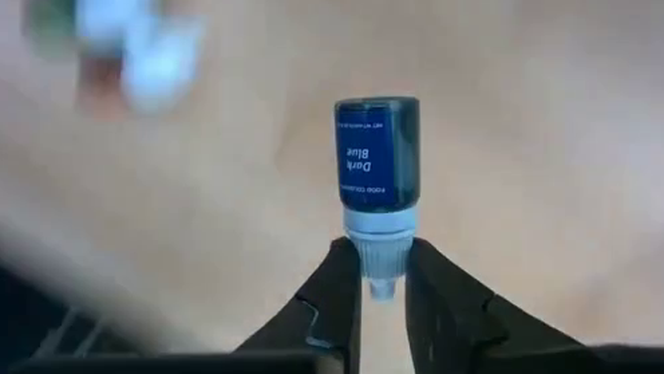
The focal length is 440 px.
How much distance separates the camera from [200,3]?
5.78 inches

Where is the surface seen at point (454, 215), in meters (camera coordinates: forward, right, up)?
(0.166, 0.047, -0.011)

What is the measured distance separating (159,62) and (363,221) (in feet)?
0.317

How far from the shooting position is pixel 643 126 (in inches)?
5.04

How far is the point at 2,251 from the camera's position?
275mm

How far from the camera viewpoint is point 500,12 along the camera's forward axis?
122mm

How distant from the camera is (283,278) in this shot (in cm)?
21.5

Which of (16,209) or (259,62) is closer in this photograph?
(259,62)

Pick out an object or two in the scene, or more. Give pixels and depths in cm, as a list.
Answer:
- dark blue food coloring bottle (378, 152): 8.8 cm

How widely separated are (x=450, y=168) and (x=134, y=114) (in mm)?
129

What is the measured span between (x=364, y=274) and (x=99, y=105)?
0.145m

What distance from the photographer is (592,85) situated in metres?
0.126

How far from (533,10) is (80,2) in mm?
137

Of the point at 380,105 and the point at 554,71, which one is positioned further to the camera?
the point at 554,71

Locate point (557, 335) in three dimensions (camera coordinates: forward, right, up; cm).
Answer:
(6.3, 3.3, -2.2)

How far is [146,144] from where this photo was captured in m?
0.190

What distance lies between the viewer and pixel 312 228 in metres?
0.191

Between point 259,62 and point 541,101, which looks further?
point 259,62
